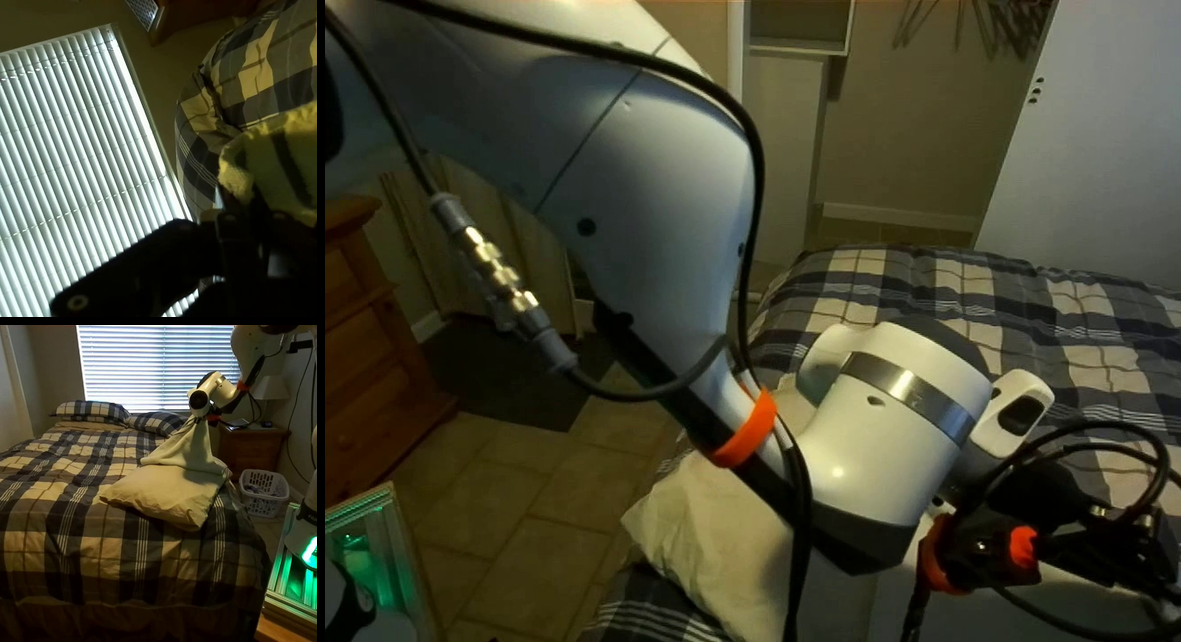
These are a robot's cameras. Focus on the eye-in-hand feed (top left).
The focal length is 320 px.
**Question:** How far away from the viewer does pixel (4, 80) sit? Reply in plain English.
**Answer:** 1.67m, roughly.

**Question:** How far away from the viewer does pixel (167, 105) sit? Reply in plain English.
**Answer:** 1.79m, roughly.

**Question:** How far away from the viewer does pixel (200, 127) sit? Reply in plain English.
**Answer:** 0.96m, roughly.

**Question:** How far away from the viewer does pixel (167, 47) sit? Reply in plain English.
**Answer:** 1.80m, roughly.

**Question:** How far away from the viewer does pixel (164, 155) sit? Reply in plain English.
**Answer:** 1.78m, roughly.

